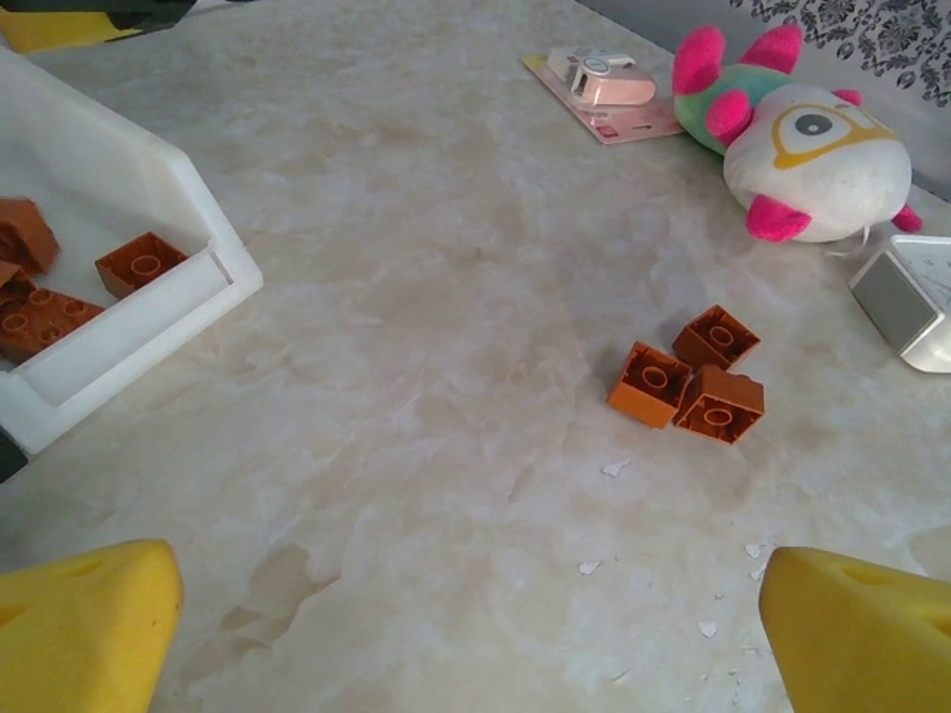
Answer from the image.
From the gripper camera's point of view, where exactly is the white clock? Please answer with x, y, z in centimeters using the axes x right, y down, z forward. [27.0, -4.7, 35.7]
